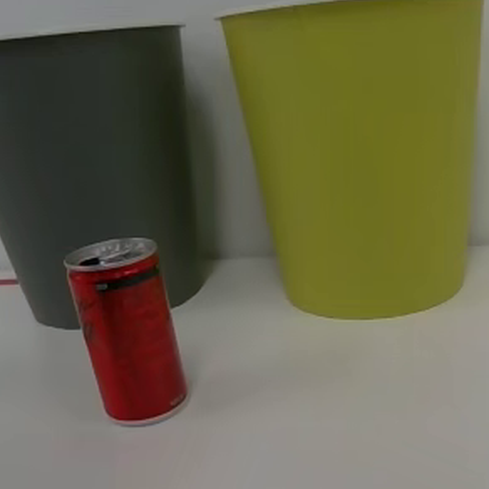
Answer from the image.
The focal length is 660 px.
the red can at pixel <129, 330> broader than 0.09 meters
no
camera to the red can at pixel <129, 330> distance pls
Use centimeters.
It's 37.4 centimeters away.
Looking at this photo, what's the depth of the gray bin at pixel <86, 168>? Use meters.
The camera is 0.495 meters from the gray bin at pixel <86, 168>.
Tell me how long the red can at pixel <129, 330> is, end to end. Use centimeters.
around 11.0 centimeters
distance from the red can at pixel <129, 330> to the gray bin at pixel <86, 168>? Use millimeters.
About 188 millimeters, straight-line.
